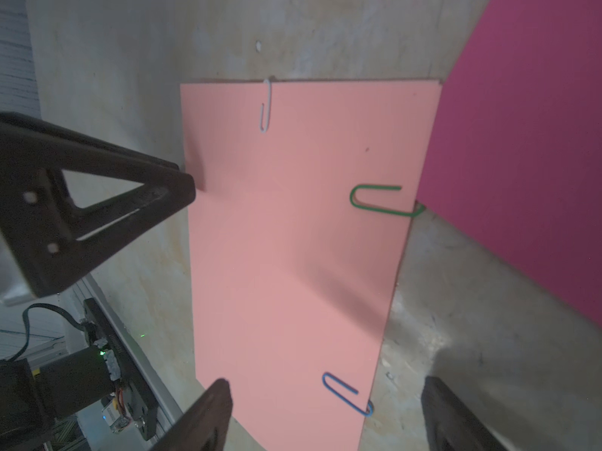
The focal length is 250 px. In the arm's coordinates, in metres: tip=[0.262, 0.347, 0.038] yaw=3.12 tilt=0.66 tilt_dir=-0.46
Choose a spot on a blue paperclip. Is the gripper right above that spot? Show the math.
Blue paperclip: pixel (347, 393)
Spot straight below the gripper: (362, 348)
Gap right in the image ≈ -0.008 m
Gap up in the image ≈ -0.026 m
Image right, in the arm's axes = (cos(yaw), sin(yaw)) = (cos(3.12), sin(3.12)) = (-1.000, 0.022)
Image up, in the arm's axes = (-sin(yaw), cos(yaw)) = (-0.022, -1.000)
Move = gap right · image right + gap up · image up = -0.008 · (-1.000, 0.022) + (-0.026) · (-0.022, -1.000) = (0.009, 0.026) m
Target = tip + move = (0.262, 0.347) + (0.009, 0.026) = (0.271, 0.373) m
Distance to move = √(0.009² + 0.026²) = 0.028 m
Lined up (within 0.02 m)? 0.028 ≥ 0.02, so no
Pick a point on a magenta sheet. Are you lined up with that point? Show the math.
Magenta sheet: pixel (558, 174)
Spot straight below the gripper: (362, 348)
Gap right in the image ≈ 0.057 m
Gap up in the image ≈ 0.071 m
Image right, in the arm's axes = (cos(yaw), sin(yaw)) = (cos(3.12), sin(3.12)) = (-1.000, 0.022)
Image up, in the arm's axes = (-sin(yaw), cos(yaw)) = (-0.022, -1.000)
Move = gap right · image right + gap up · image up = 0.057 · (-1.000, 0.022) + 0.071 · (-0.022, -1.000) = (-0.059, -0.070) m
Target = tip + move = (0.262, 0.347) + (-0.059, -0.070) = (0.203, 0.277) m
Distance to move = √((-0.059)² + (-0.070)²) = 0.092 m
Lined up (within 0.02 m)? 0.092 ≥ 0.02, so no
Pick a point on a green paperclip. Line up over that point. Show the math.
Green paperclip: pixel (382, 202)
Spot straight below the gripper: (362, 348)
Gap right in the image ≈ 0.008 m
Gap up in the image ≈ 0.062 m
Image right, in the arm's axes = (cos(yaw), sin(yaw)) = (cos(3.12), sin(3.12)) = (-1.000, 0.022)
Image up, in the arm's axes = (-sin(yaw), cos(yaw)) = (-0.022, -1.000)
Move = gap right · image right + gap up · image up = 0.008 · (-1.000, 0.022) + 0.062 · (-0.022, -1.000) = (-0.009, -0.062) m
Target = tip + move = (0.262, 0.347) + (-0.009, -0.062) = (0.253, 0.285) m
Distance to move = √((-0.009)² + (-0.062)²) = 0.063 m
Lined up before moving (within 0.02 m)? 0.063 ≥ 0.02, so no
